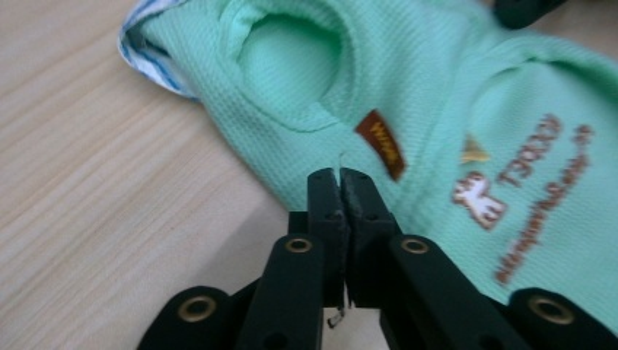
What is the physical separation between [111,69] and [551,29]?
239 mm

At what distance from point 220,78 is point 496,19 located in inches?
6.09

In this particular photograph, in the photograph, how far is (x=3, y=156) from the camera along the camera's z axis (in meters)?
0.132

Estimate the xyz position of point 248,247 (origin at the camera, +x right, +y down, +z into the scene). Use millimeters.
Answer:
(-24, 28, 124)

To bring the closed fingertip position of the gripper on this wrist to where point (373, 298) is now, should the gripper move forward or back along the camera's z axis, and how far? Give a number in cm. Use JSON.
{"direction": "back", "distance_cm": 3.5}

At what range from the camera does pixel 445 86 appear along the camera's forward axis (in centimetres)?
13.2

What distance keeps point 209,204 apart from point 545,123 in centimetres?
16.3

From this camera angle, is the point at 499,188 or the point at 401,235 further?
the point at 499,188

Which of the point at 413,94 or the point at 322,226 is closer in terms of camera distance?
the point at 322,226

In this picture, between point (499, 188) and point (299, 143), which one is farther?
point (499, 188)

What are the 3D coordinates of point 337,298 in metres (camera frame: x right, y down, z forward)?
(0.007, 0.030, 0.077)

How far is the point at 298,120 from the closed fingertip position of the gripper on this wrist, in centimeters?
3.4

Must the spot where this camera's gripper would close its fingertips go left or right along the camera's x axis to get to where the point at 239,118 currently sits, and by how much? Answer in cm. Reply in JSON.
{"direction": "left", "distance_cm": 3.6}

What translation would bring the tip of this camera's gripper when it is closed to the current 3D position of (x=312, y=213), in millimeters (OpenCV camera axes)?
(-9, 2, -34)

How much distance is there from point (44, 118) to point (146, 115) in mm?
44

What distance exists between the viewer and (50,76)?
148 millimetres

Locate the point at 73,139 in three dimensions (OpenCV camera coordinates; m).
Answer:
(-0.103, -0.016, 0.137)

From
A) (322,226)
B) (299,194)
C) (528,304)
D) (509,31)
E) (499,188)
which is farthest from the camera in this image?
(509,31)

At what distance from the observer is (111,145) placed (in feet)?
0.449

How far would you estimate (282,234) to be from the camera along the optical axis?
0.126 m

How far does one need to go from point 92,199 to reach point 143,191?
0.020 metres

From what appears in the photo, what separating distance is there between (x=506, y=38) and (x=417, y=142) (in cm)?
10.7

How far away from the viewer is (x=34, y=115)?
140 mm

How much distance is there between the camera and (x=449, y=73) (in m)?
0.138

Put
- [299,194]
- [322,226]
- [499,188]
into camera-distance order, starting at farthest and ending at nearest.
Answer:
[499,188] → [299,194] → [322,226]

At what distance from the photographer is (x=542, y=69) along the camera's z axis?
165mm

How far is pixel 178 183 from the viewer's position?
0.132 metres
